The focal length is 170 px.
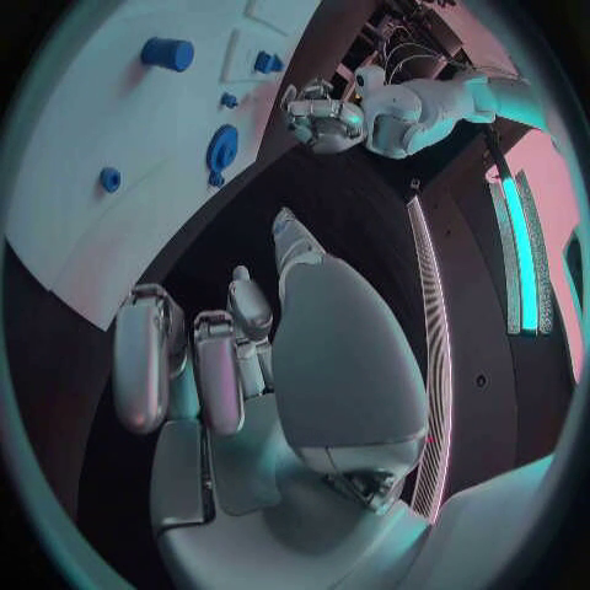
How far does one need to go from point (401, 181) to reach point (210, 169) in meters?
3.10

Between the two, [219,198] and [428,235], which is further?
[428,235]

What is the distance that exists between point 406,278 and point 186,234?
1.92 meters

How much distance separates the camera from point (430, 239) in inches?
71.16

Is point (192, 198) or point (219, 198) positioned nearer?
point (192, 198)

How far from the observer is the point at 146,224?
0.14 meters

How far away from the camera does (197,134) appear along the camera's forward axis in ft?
0.46

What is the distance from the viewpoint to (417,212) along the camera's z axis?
2.15 m

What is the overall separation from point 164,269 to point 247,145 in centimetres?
24.2

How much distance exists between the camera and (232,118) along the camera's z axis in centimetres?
17.7

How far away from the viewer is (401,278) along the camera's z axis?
1.48 meters

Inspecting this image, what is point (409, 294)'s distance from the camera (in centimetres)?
150.3

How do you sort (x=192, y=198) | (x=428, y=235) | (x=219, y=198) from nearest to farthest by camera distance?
(x=192, y=198)
(x=219, y=198)
(x=428, y=235)

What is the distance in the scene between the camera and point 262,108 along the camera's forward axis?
224 mm

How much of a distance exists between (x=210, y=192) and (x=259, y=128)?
14.6cm

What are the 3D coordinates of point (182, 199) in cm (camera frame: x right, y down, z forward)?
(-15.1, -10.4, 18.6)

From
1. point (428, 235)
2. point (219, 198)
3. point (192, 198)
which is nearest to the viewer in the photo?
point (192, 198)

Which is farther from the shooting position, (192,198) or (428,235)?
(428,235)

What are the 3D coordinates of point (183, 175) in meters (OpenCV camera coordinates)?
(-0.136, -0.120, 0.161)

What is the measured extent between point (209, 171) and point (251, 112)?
107mm

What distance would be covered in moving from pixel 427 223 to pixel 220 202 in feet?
9.13

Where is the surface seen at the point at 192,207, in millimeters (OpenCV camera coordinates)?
(-156, -109, 218)

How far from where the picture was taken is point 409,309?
56.22 inches
